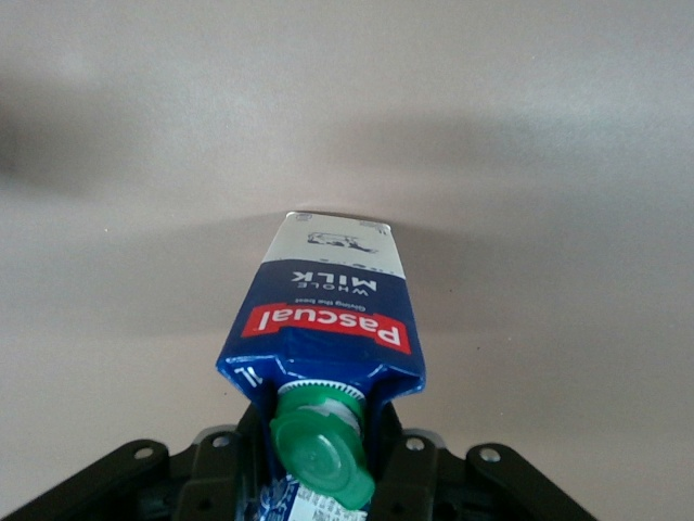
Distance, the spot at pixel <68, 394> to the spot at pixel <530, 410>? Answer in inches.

15.7 in

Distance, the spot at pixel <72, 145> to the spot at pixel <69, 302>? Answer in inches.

4.8 in

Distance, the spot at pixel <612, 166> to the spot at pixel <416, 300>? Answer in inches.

6.8 in

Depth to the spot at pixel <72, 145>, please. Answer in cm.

29.2 cm

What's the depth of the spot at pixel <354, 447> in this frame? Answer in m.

0.119 m

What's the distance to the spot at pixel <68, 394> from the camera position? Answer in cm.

35.3 cm

